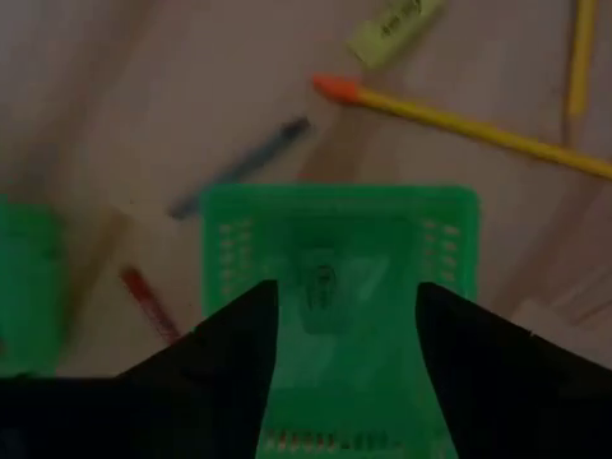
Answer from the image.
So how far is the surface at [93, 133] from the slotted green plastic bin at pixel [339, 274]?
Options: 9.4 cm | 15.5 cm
15.5 cm

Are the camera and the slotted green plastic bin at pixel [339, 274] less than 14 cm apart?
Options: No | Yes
No

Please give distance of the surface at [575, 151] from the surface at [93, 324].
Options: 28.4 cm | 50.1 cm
28.4 cm

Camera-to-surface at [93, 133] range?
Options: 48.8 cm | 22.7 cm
22.7 cm

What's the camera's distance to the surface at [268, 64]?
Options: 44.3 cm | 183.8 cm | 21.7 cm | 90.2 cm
21.7 cm

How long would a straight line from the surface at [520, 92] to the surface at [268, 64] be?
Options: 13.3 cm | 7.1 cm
13.3 cm

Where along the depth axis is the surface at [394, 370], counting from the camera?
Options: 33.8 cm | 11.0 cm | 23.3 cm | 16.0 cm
23.3 cm

